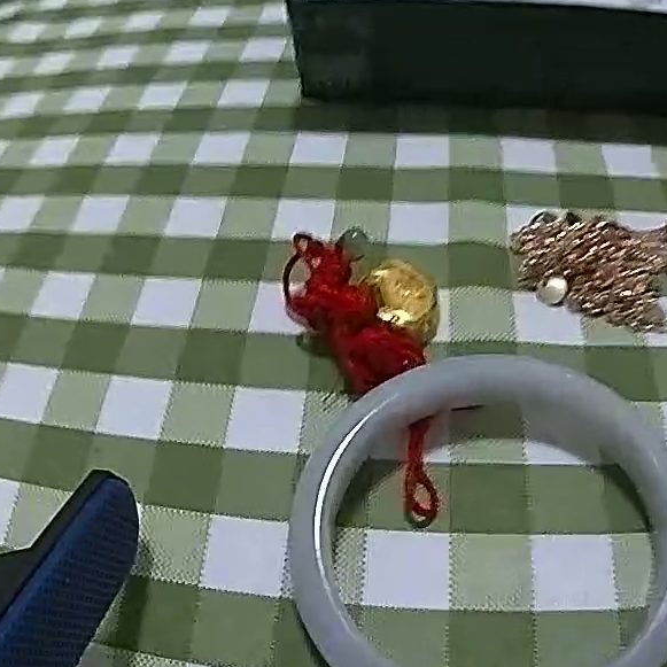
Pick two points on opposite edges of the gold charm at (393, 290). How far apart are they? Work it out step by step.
Real size ≈ 1.8 cm
Opposite edges: (366, 273), (437, 318)
Size in pixels = sqrt((437 - 366)^2 + (318 - 273)^2) = 84 px
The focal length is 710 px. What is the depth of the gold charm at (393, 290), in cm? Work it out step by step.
Depth = focal length * real size / size in pixels = 710 * 1.8 / 84 = 15.2 cm
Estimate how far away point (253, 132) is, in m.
0.199
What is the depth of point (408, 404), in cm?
13.0
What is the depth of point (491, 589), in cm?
11.2
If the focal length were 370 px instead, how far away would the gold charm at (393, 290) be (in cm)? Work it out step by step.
Depth = focal length * real size / size in pixels = 370 * 1.8 / 84 = 7.9 cm
